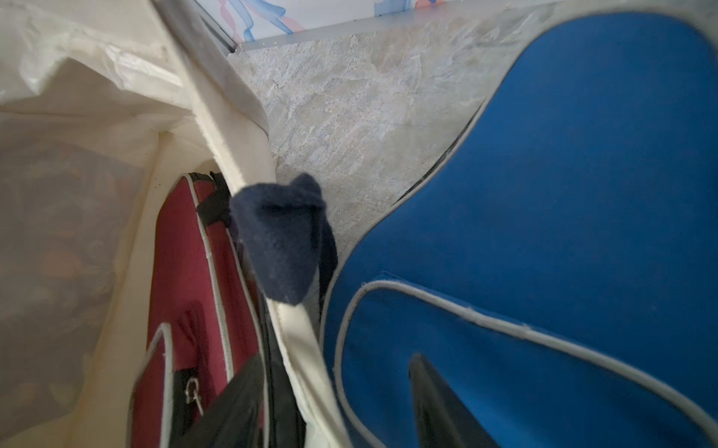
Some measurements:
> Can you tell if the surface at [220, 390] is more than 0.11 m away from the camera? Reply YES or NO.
YES
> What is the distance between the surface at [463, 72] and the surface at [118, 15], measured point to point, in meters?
0.206 m
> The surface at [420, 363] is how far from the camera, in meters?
0.086 m
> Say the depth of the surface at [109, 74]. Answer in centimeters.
11.3 cm
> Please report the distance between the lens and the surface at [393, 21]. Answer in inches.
10.0 in
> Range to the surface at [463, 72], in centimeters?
19.4 cm
